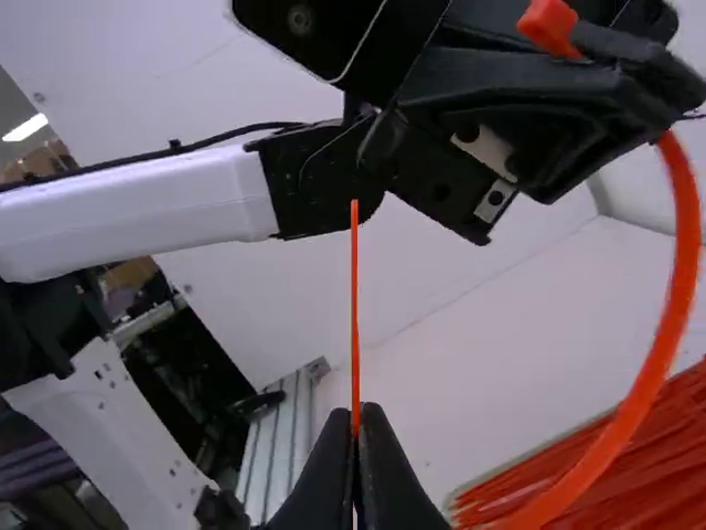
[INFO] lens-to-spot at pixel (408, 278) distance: 0.84 meters
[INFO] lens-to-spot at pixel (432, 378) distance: 0.69 meters
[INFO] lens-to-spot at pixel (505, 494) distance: 0.46 meters
